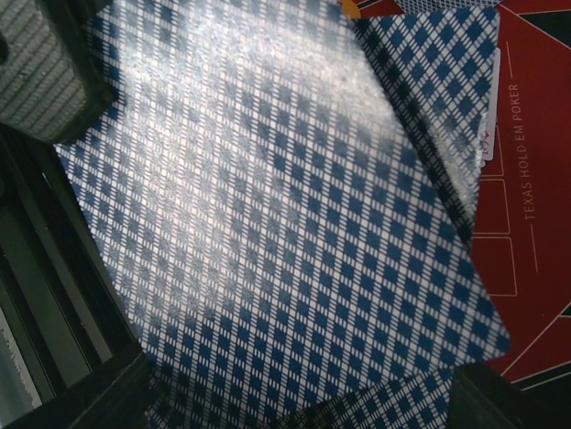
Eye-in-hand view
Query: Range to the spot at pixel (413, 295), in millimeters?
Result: 62
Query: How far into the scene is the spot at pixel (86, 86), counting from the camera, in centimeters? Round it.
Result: 6
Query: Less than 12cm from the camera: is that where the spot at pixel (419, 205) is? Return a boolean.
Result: true
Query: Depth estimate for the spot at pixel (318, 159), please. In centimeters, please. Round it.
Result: 6
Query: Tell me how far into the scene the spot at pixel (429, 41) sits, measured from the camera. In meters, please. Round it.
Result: 0.06
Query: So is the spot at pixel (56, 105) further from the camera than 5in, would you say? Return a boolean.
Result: false
